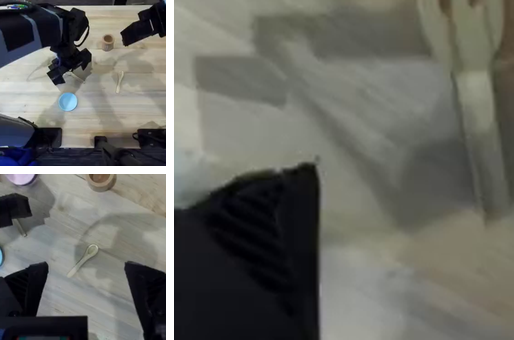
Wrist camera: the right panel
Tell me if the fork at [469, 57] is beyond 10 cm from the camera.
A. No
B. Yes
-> B
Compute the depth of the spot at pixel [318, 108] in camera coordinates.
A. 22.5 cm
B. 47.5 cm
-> A
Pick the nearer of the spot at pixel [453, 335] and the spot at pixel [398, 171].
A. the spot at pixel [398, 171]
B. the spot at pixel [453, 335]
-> A
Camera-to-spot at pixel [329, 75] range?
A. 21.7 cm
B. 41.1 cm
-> A
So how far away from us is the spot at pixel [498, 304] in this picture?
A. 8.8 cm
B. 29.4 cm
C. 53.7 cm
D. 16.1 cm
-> B
